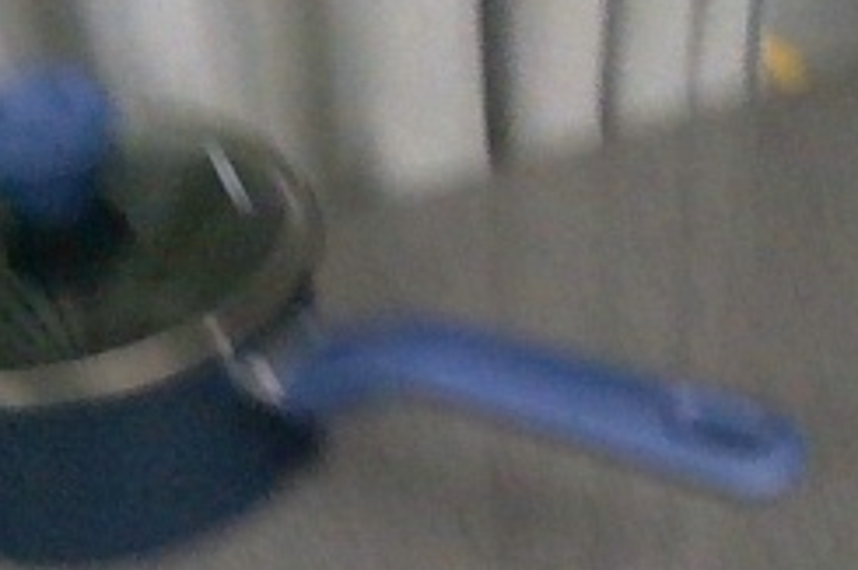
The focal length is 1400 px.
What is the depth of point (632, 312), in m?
0.595
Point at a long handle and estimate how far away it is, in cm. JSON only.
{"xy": [677, 428], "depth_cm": 40.9}
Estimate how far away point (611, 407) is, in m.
0.415
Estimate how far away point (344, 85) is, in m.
0.632
